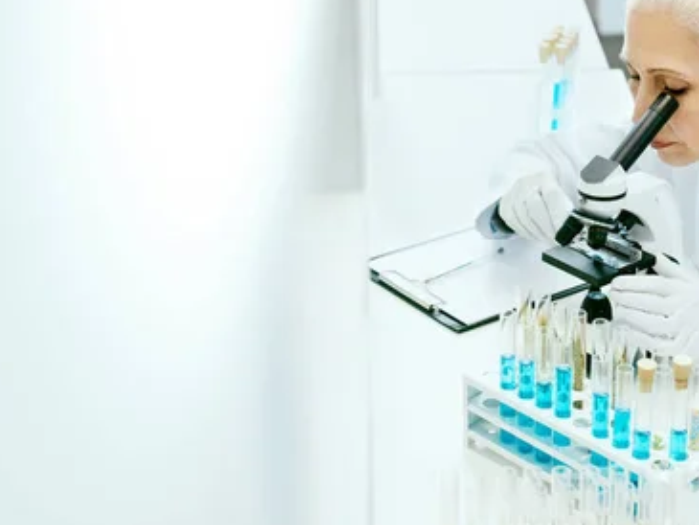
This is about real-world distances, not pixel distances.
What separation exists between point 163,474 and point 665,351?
167 cm

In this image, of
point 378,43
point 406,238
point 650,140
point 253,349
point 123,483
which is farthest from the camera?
point 378,43

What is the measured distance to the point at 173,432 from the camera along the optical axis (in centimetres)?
32

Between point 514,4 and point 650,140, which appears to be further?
point 514,4

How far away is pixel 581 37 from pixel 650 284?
1.52 meters

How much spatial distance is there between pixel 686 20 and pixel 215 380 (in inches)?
67.0

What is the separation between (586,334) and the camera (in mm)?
1757

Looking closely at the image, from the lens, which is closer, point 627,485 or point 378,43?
point 627,485

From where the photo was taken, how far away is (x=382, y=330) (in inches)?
83.6

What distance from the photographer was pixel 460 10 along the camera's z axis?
137 inches

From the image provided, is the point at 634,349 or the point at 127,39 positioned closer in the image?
the point at 127,39

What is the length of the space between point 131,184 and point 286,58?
53cm

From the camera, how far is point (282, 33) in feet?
2.46

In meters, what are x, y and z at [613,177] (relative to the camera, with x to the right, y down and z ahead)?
(0.41, -0.13, 1.95)

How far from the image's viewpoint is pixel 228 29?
0.46 metres

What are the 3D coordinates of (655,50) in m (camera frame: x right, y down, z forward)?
(0.49, -0.34, 2.02)

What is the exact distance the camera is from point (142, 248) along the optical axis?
0.87 feet

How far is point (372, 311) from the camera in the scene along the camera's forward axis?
7.19ft

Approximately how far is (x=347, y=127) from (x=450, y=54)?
1.51 metres

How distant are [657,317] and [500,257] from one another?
0.49m

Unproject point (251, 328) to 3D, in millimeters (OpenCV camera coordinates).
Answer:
(-43, 29, 569)

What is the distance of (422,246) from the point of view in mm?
2380

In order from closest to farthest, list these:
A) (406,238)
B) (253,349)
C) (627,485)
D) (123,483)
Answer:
(123,483) → (253,349) → (627,485) → (406,238)
